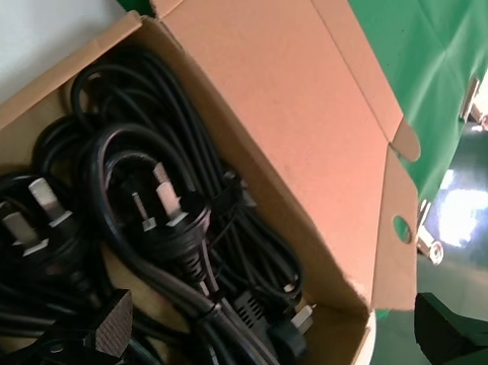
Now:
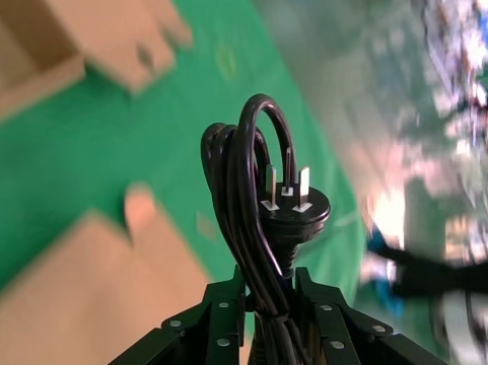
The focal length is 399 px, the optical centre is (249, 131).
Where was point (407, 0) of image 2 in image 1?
out of view
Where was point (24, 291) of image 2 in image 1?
out of view
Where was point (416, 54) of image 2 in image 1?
out of view
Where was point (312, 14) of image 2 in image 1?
out of view
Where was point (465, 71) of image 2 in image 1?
out of view
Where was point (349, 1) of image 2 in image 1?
out of view
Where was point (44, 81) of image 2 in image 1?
out of view
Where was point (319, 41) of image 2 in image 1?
out of view
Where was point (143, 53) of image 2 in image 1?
out of view
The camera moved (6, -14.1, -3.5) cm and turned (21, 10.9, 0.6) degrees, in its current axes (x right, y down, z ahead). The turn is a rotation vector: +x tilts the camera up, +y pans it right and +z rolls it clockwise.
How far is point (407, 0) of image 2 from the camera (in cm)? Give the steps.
Match in image 1: out of view, so can't triangulate
Depth by eye ≈ 555.9 cm
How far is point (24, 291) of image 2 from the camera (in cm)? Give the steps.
Match in image 1: out of view, so can't triangulate
Depth by eye ≈ 25.5 cm
